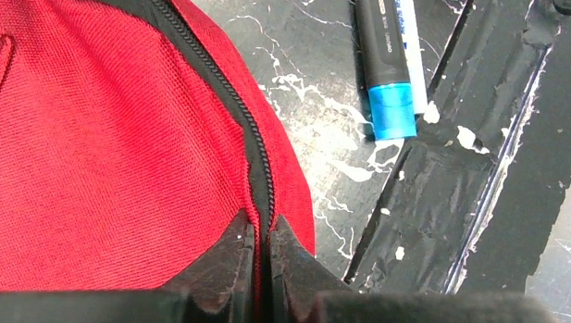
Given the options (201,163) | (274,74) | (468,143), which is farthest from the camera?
(468,143)

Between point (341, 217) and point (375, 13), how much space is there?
0.127 metres

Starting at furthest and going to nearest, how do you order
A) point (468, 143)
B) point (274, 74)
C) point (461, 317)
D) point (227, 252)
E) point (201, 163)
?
point (468, 143)
point (274, 74)
point (201, 163)
point (227, 252)
point (461, 317)

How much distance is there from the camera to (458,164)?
10.69 inches

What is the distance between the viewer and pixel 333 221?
0.250 m

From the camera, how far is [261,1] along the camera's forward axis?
0.813 feet

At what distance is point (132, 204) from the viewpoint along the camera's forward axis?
16.3 cm

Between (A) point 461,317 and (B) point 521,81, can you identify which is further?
(B) point 521,81

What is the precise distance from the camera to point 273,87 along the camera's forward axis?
0.247 meters

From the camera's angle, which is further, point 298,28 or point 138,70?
point 298,28

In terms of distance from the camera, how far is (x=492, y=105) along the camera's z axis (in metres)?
0.278

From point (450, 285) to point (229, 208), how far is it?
185 millimetres

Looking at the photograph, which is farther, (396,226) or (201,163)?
(396,226)

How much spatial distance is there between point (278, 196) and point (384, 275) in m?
0.153

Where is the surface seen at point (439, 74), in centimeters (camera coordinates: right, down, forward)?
(10.2, -5.8, 27.2)

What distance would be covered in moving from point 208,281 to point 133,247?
0.095 metres

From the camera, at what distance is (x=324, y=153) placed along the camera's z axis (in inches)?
9.89

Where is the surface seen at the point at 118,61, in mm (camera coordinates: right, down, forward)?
(-64, -38, 151)

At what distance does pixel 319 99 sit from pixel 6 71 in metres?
0.165

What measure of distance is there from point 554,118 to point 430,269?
0.138m

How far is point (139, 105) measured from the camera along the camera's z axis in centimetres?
15.2

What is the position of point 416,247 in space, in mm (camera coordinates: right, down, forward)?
(86, 57, 264)

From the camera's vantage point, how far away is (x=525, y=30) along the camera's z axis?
0.935 feet
